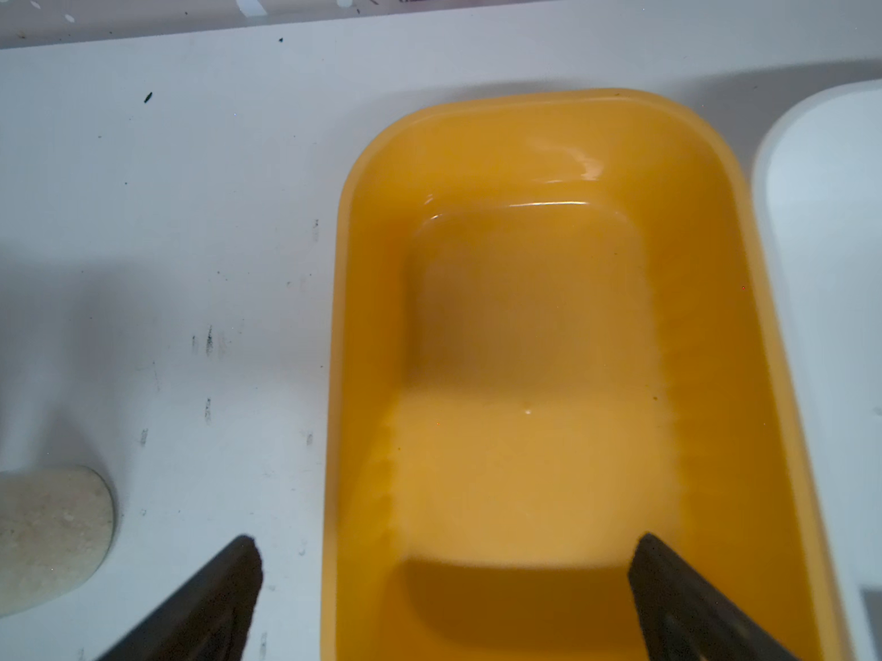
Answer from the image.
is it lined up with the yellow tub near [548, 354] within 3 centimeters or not no
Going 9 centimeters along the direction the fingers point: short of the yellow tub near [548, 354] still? yes
